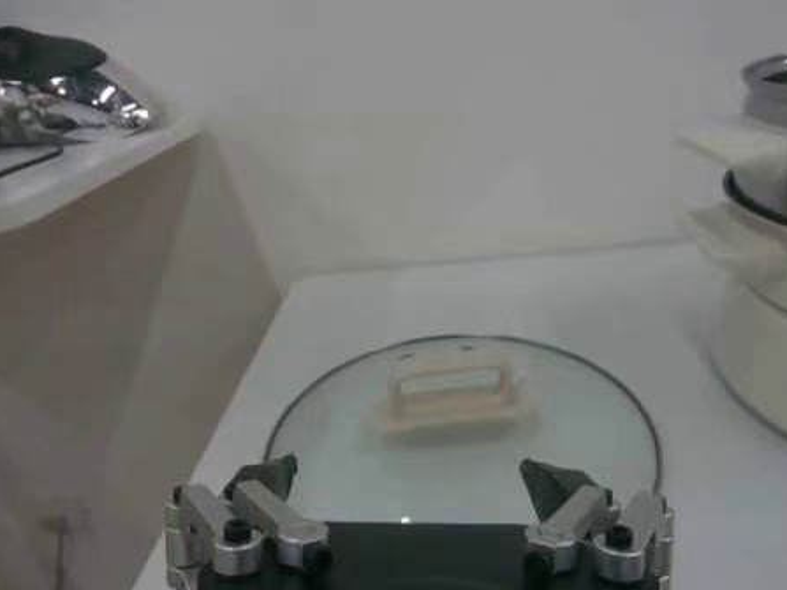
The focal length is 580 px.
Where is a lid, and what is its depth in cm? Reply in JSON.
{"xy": [412, 428], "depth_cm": 39.7}
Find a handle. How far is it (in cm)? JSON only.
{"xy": [736, 245], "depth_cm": 35.1}
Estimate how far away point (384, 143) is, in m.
0.639
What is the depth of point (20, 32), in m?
0.567
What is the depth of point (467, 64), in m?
0.593
